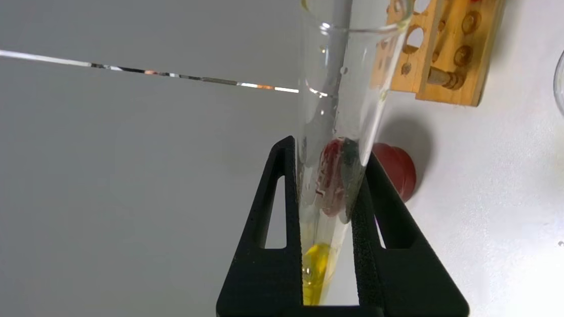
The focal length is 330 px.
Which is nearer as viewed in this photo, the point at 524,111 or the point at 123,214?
the point at 524,111

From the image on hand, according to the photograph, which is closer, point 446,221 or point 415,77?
point 415,77

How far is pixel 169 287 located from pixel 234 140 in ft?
0.736

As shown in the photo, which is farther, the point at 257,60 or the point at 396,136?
the point at 257,60

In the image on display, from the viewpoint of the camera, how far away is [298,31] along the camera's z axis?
0.441 m

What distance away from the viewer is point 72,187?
0.369m

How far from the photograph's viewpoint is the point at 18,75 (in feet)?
1.054

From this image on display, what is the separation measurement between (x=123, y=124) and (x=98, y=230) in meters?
0.132

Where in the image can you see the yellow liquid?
(315, 269)

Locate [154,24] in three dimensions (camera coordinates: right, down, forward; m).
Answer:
(-0.139, -0.147, 0.361)

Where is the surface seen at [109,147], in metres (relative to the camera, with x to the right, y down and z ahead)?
(-0.195, -0.012, 0.375)

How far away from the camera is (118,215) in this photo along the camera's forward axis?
15.73 inches

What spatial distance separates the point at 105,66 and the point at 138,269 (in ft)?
0.839

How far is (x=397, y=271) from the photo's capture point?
0.239 ft

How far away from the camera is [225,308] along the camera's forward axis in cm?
6.8

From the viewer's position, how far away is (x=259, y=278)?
0.074m

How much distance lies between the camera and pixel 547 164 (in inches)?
9.84

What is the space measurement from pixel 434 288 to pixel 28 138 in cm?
40.0
